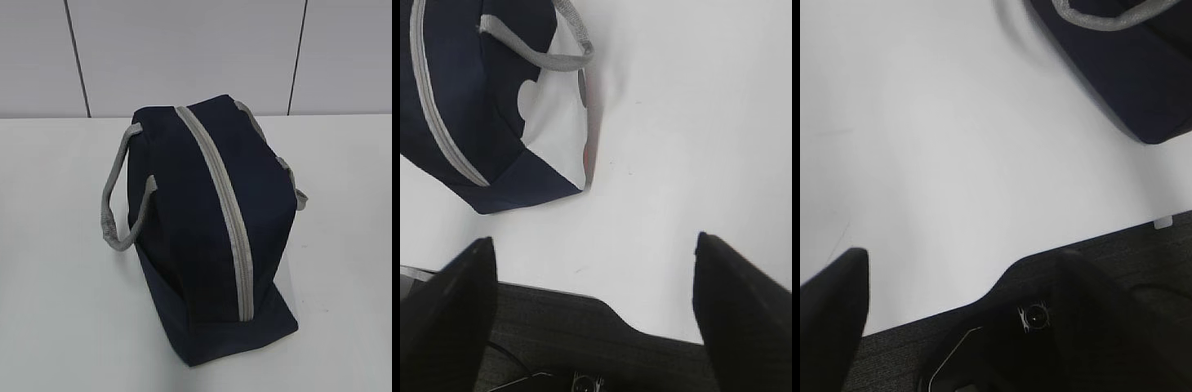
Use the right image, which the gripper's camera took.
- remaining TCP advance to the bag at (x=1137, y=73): 28.0 centimeters
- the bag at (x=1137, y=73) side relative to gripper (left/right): right
